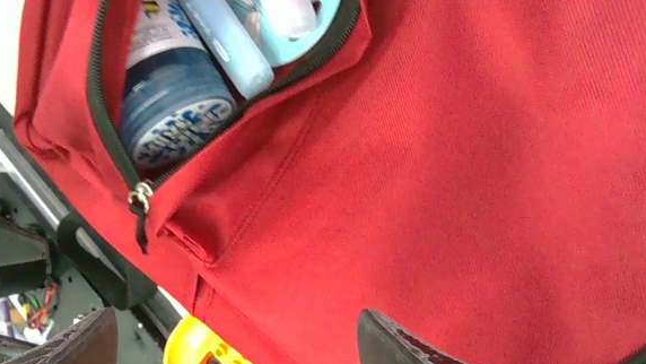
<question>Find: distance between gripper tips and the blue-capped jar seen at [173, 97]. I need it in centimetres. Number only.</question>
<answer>12.4</answer>
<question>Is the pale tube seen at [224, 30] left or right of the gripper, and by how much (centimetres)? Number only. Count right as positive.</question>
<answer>-0.9</answer>
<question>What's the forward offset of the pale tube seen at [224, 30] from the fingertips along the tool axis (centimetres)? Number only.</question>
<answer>16.0</answer>
